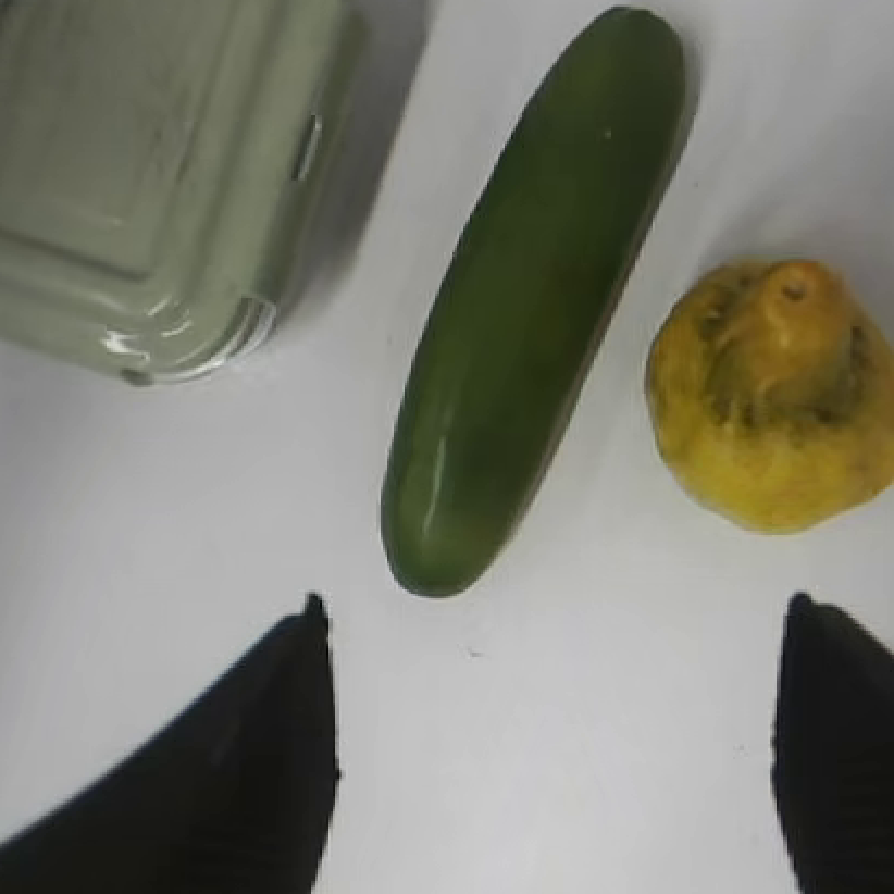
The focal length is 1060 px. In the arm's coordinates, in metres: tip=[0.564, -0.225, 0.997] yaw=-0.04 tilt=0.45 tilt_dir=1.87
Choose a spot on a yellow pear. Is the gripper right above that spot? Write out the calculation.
Yellow pear: at (779, 390)
Where the gripper would land: (646, 538)
Gap right in the picture ~ 0.034 m
Gap up in the picture ~ 0.040 m
Picture right, in the arm's axes = (cos(yaw), sin(yaw)) = (cos(-0.04), sin(-0.04)) = (0.999, -0.040)
Picture up, in the arm's axes = (-sin(yaw), cos(yaw)) = (0.040, 0.999)
Move = gap right * picture right + gap up * picture up = 0.034 * (0.999, -0.040) + 0.040 * (0.040, 0.999) = (0.036, 0.039) m
New position = tip + move = (0.564, -0.225) + (0.036, 0.039) = (0.600, -0.186) m
Distance to move = sqrt(0.036**2 + 0.039**2) = 0.053 m
Lined up (within 0.02 m)? 0.053 >= 0.02, so no
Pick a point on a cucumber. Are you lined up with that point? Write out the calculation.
Cucumber: at (562, 216)
Where the gripper would land: (646, 538)
Gap right in the picture ~ -0.021 m
Gap up in the picture ~ 0.090 m
Picture right, in the arm's axes = (cos(yaw), sin(yaw)) = (cos(-0.04), sin(-0.04)) = (0.999, -0.040)
Picture up, in the arm's axes = (-sin(yaw), cos(yaw)) = (0.040, 0.999)
Move = gap right * picture right + gap up * picture up = -0.021 * (0.999, -0.040) + 0.090 * (0.040, 0.999) = (-0.017, 0.091) m
New position = tip + move = (0.564, -0.225) + (-0.017, 0.091) = (0.547, -0.134) m
Distance to move = sqrt((-0.017)**2 + 0.091**2) = 0.093 m
Lined up (within 0.02 m)? 0.093 >= 0.02, so no
